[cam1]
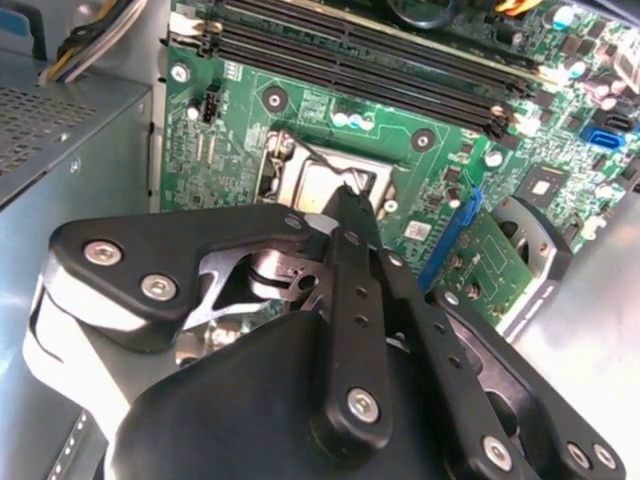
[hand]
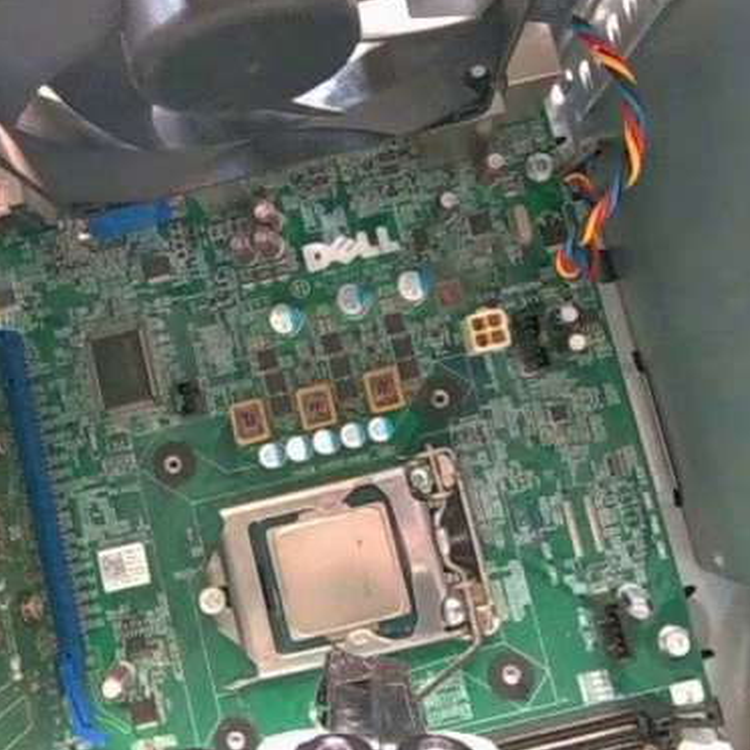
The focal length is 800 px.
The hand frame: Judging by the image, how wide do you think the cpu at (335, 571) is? 3.2 cm
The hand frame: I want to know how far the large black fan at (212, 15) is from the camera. 11.2 cm
